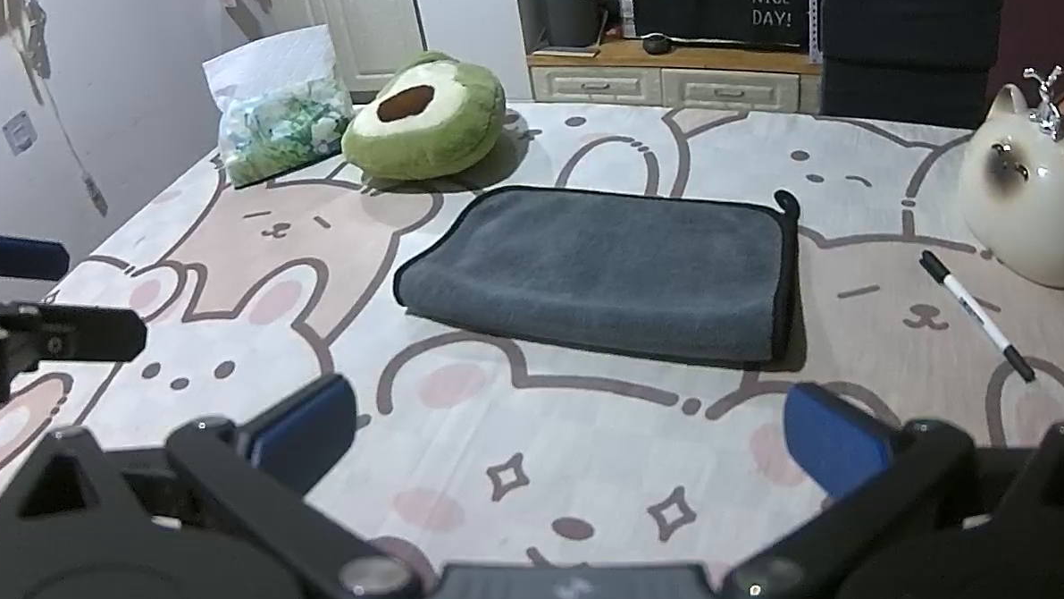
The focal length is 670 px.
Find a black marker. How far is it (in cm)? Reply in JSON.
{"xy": [932, 264], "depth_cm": 48.5}
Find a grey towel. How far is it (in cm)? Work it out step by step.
Location: (574, 267)
Endpoints: (397, 271), (795, 278)
Size in the image = sqrt((795 - 397)**2 + (278 - 271)**2) = 398 px
True size ~ 31.2 cm
Depth = focal length * true size / size in the image = 670 * 31.2 / 398 = 52.5 cm
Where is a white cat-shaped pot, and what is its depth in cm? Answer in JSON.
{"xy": [1042, 199], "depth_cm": 42.5}
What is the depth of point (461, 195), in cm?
67.8
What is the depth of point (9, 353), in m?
0.146
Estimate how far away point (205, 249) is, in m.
0.658
